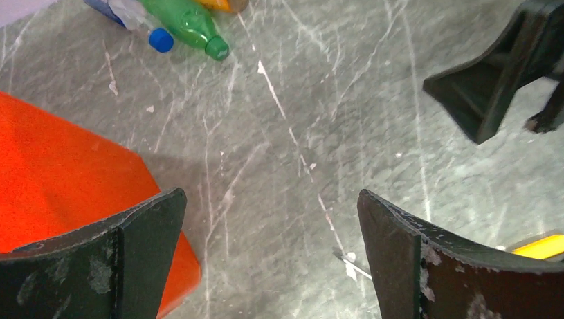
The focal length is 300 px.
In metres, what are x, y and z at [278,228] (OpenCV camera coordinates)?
(-0.004, 0.090, 0.391)

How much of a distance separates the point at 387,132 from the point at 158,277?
1.134ft

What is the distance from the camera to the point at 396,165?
38.5 cm

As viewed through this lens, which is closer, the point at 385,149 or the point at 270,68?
the point at 385,149

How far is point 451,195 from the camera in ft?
1.210

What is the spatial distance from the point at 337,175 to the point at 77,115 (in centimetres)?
41.2

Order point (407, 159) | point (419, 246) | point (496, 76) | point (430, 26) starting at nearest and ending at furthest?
point (419, 246)
point (496, 76)
point (407, 159)
point (430, 26)

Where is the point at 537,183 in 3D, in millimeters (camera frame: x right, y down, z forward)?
(310, 29, 358)

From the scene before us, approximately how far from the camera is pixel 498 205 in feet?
1.177

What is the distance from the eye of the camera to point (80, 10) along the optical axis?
1.667 ft

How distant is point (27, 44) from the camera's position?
1.671 feet

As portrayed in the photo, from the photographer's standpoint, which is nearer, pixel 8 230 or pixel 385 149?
pixel 8 230

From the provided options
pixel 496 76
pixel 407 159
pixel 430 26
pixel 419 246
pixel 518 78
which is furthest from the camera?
pixel 430 26

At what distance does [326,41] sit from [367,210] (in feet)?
1.174

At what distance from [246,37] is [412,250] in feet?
1.422

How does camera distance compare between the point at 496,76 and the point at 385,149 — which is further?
the point at 385,149

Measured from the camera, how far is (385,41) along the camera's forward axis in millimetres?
420

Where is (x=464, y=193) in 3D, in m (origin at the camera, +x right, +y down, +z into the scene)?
(0.227, 0.042, 0.367)

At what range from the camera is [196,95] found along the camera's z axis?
17.51 inches

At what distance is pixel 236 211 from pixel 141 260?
11.86 inches

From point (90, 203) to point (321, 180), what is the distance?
0.259 metres

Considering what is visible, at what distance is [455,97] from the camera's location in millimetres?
243

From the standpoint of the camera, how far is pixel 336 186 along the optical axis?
1.282 ft
